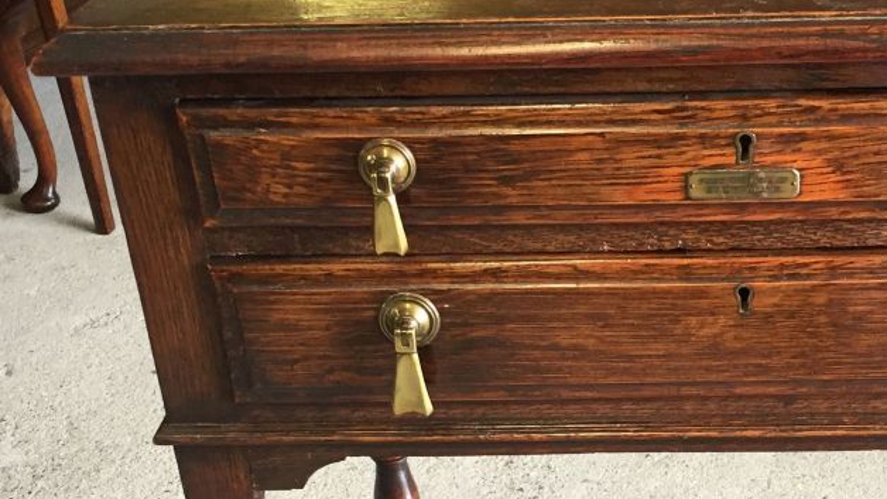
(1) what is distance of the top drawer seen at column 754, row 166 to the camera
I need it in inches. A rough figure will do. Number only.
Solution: 48
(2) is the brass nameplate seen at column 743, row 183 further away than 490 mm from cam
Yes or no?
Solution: yes
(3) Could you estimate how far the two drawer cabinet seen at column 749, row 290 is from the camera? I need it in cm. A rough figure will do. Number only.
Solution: 125
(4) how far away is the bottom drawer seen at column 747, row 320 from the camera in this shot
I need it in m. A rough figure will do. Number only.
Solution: 1.26
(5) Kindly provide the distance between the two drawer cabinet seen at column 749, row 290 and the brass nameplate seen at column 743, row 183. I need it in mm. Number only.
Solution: 62
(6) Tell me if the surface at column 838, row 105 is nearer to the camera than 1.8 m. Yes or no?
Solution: yes
